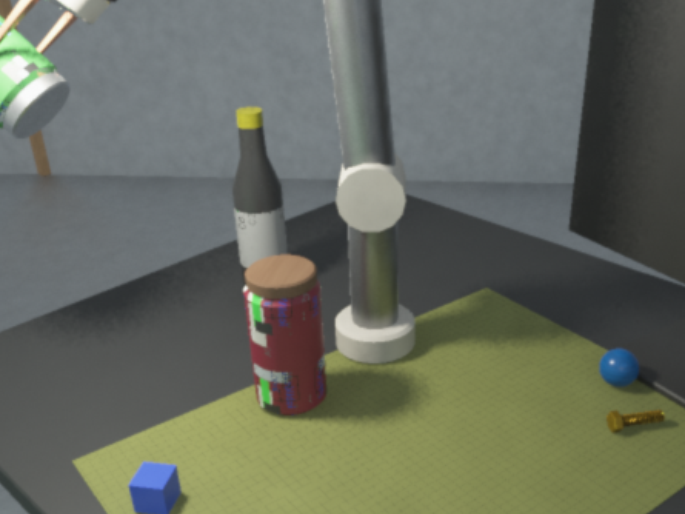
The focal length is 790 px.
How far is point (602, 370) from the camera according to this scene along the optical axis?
2.616 feet

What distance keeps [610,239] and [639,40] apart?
8.73 inches

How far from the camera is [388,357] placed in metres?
0.859

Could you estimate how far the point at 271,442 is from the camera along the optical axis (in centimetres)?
75.2

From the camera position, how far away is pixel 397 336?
854 mm

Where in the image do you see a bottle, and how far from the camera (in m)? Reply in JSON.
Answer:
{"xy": [256, 194], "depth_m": 0.953}

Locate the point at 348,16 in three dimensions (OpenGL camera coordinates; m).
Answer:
(0.007, 0.212, -0.723)

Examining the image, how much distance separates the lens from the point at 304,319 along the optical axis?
74.1cm

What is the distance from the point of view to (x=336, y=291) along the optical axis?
3.350 ft

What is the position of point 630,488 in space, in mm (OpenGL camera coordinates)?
(252, -203, -671)

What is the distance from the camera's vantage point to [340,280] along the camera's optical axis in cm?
104.7

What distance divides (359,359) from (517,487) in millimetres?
245

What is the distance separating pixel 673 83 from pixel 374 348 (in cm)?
40.4

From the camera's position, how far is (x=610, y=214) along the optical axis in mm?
899
